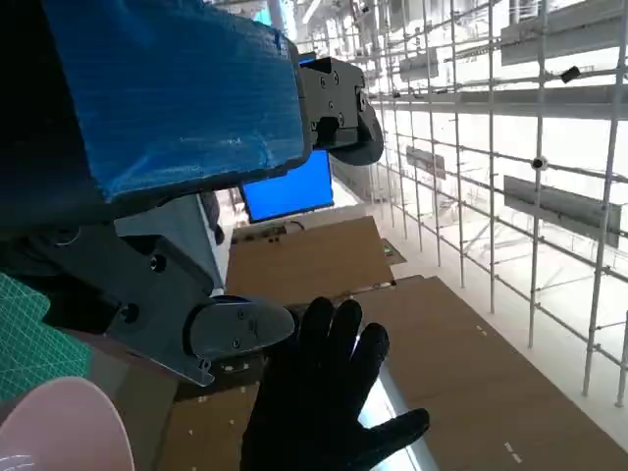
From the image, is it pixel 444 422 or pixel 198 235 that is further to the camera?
pixel 444 422

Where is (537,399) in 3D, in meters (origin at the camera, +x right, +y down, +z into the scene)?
(1.405, 1.014, 2.385)

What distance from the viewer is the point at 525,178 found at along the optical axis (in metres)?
3.19

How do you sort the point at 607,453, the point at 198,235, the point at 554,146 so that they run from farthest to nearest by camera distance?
the point at 554,146, the point at 607,453, the point at 198,235

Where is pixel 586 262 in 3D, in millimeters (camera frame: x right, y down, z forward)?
(2035, 182, 2835)

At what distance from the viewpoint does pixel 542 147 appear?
2929 mm

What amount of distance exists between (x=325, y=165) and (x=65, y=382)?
1.22 metres

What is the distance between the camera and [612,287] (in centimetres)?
270.9

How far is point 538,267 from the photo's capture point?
3.29 m

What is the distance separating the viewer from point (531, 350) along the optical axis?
115.47 inches

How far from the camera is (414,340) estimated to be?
3.02 meters

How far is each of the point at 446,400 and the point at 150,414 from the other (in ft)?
6.32

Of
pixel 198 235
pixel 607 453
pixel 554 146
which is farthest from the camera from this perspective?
pixel 554 146

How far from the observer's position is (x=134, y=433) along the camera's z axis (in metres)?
2.20

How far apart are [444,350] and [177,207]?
243.7 cm

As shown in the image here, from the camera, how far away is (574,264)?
296.1cm

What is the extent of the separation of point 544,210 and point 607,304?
0.81 m

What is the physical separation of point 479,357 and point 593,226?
1.21 m

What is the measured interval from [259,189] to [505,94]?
262.2 centimetres

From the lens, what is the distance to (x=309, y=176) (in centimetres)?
143.2

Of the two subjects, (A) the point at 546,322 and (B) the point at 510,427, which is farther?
(A) the point at 546,322

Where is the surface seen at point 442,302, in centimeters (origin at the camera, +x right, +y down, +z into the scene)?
(113.9, 57.0, 338.5)

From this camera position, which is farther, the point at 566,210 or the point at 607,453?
the point at 566,210
